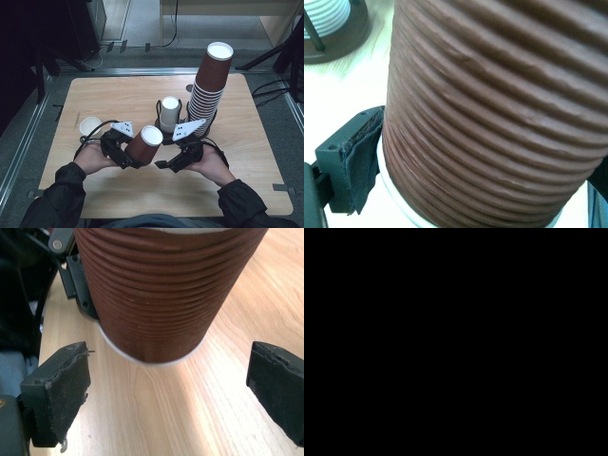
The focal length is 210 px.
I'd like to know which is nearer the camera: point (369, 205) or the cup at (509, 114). cup at (509, 114)
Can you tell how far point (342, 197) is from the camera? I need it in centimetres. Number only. 7.0
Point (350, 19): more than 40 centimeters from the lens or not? no
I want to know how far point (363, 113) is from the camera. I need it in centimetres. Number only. 8.9
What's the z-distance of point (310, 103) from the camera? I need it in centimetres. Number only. 17.8
